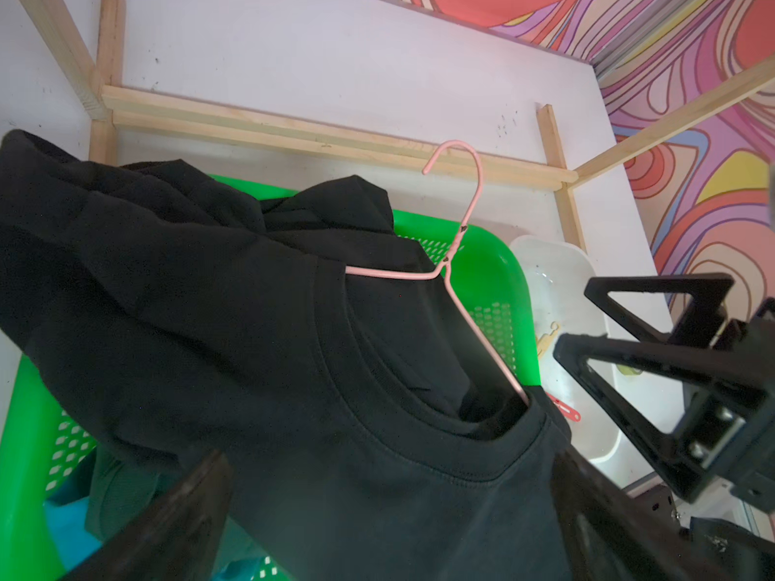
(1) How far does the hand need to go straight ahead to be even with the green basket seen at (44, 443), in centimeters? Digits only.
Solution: 5.9
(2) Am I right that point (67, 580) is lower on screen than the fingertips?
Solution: yes
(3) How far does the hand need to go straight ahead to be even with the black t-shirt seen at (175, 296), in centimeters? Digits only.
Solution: 8.9
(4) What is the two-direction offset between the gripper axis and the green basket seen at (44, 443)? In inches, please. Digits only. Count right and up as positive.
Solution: [-7.3, -2.5]
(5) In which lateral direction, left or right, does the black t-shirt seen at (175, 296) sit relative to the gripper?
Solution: left
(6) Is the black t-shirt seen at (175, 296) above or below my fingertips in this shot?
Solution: above
